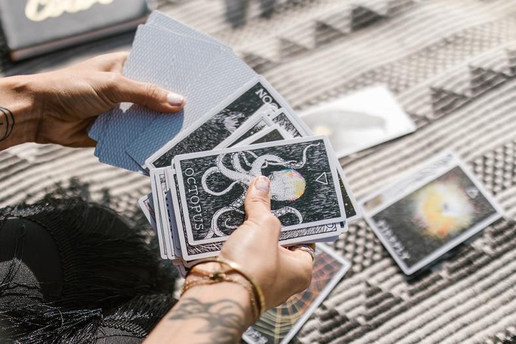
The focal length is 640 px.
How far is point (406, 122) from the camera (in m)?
0.685
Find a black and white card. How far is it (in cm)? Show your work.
Location: (218, 245)
Opposite edges: (177, 227), (338, 235)
Size in the image = √((338 - 177)² + (235 - 227)²) = 161 px
True size ≈ 13.4 cm
Distance from the camera = focal length × true size / size in the image = 640 × 13.4 / 161 = 53.3 cm
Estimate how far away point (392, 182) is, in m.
0.663
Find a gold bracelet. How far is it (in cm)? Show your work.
Location: (240, 273)
Opposite edges: (200, 259), (264, 297)
Size in the image = √((264 - 200)² + (297 - 259)²) = 74 px
True size ≈ 5.3 cm
Distance from the camera = focal length × true size / size in the image = 640 × 5.3 / 74 = 45.8 cm
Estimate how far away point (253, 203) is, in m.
0.504
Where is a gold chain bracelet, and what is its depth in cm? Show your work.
Location: (225, 278)
Opposite edges: (191, 266), (264, 298)
Size in the image = √((264 - 191)² + (298 - 266)²) = 80 px
True size ≈ 5.7 cm
Distance from the camera = focal length × true size / size in the image = 640 × 5.7 / 80 = 45.6 cm
